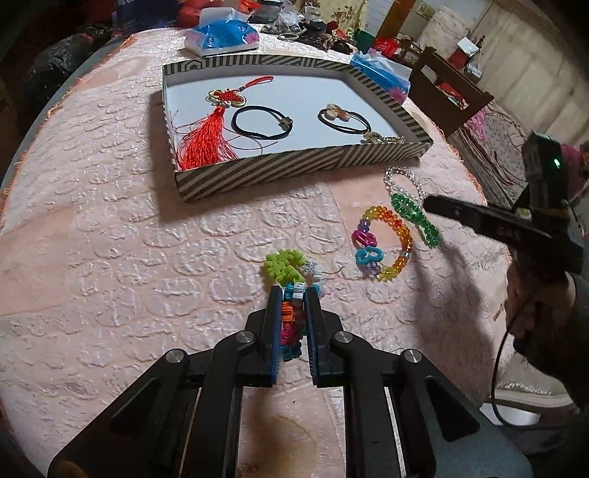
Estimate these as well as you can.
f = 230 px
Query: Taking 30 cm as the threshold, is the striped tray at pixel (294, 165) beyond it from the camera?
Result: Nope.
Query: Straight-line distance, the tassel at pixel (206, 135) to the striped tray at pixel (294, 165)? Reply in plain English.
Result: Around 9.3 cm, point to point.
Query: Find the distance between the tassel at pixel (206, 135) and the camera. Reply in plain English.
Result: It's roughly 19.3 cm from the lens.
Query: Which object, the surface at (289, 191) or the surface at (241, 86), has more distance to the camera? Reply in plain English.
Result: The surface at (241, 86), by depth.
